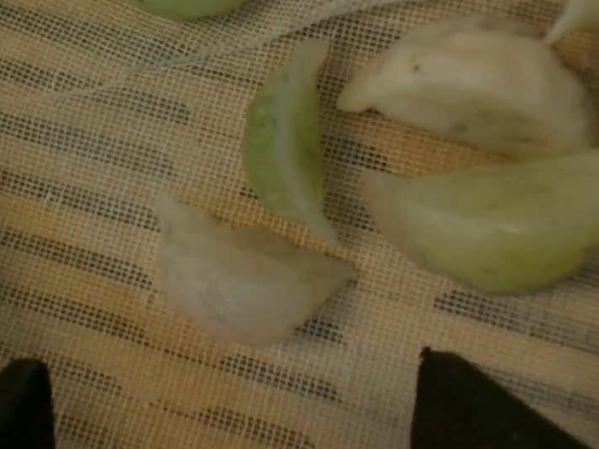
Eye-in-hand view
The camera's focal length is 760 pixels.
real length of the white dumpling seen at (470, 81) = 4.7 cm
the white dumpling seen at (470, 81) width (real) = 3.2 cm
the white dumpling seen at (470, 81) distance from viewpoint = 17.3 cm
